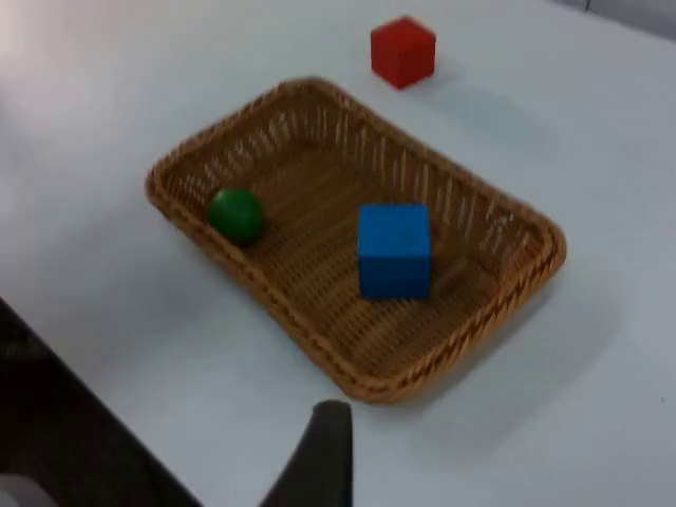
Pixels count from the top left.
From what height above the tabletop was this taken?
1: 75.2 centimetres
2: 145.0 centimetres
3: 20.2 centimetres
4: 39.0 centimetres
4
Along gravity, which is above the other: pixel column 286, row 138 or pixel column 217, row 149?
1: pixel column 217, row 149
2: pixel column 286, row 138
1
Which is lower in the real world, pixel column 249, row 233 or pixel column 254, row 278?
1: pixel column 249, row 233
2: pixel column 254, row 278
1
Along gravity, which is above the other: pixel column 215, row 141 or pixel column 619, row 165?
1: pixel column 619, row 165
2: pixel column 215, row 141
2
